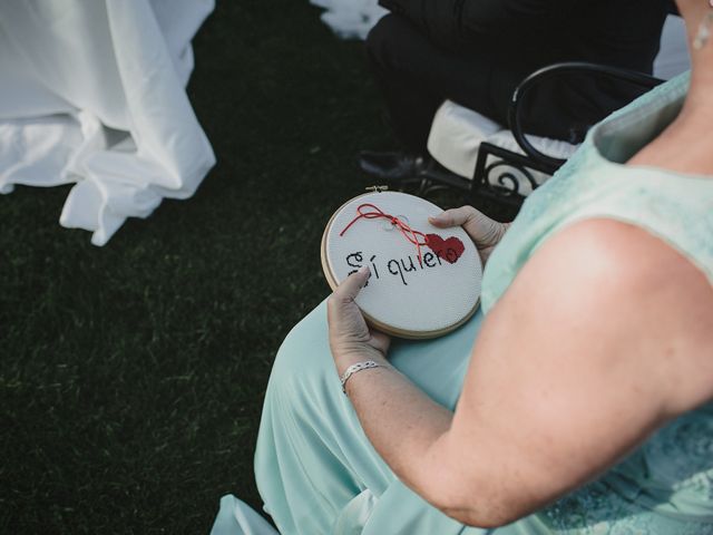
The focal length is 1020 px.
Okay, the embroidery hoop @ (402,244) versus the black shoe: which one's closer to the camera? The embroidery hoop.
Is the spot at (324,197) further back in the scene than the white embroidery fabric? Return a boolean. true
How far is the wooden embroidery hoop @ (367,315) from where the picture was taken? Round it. Its depth is about 1.1 m.
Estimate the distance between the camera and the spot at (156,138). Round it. The depth is 1.7 m.
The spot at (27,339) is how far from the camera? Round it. 1.5 m, roughly.
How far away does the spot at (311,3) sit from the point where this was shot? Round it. Looks like 2.2 m.
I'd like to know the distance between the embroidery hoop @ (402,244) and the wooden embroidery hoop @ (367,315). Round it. Around 0.1 m.
